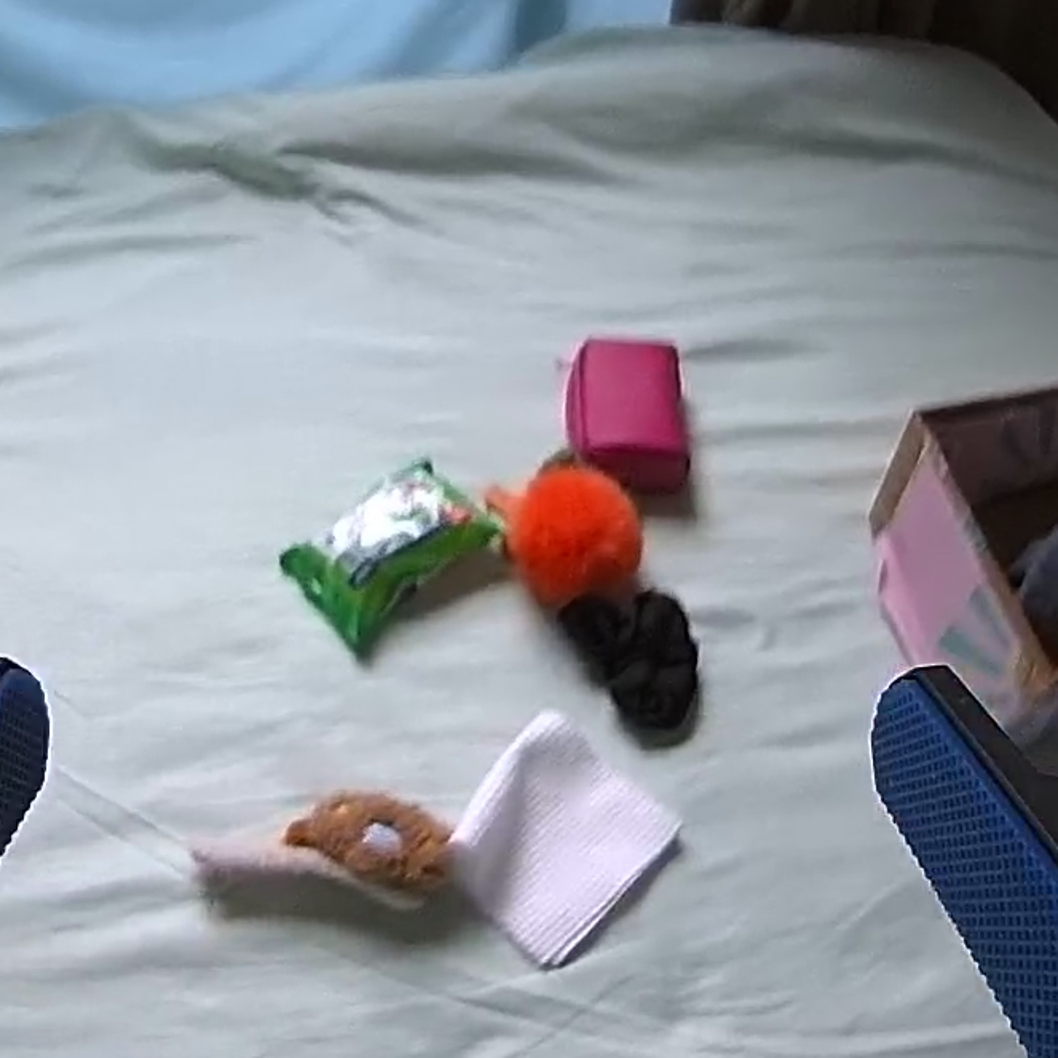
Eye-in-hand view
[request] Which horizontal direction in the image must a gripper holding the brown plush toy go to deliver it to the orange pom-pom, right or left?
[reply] right
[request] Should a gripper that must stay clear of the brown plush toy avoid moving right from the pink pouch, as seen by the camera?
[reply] no
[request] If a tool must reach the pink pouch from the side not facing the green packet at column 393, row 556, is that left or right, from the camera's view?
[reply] right
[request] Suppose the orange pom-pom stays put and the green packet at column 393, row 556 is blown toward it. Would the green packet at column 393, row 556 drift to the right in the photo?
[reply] yes
